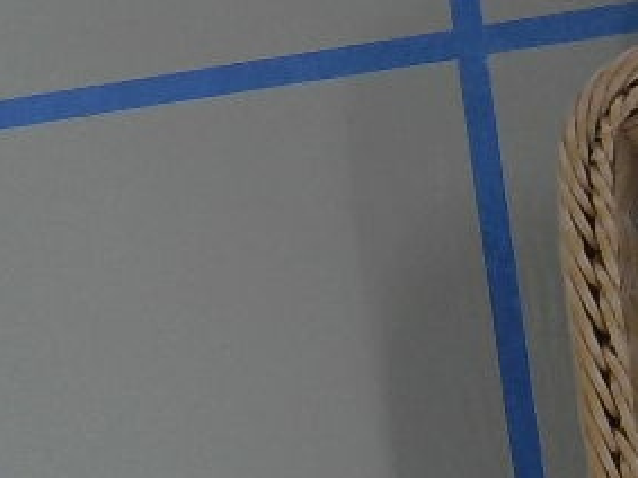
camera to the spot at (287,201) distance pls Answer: About 14.3 in from the camera.
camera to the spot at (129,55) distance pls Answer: About 14.3 in from the camera.
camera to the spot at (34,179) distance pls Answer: About 14.4 in from the camera.
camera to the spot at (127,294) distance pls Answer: About 14.4 in from the camera.
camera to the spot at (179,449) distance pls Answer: About 14.4 in from the camera.
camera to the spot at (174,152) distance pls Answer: About 14.3 in from the camera.
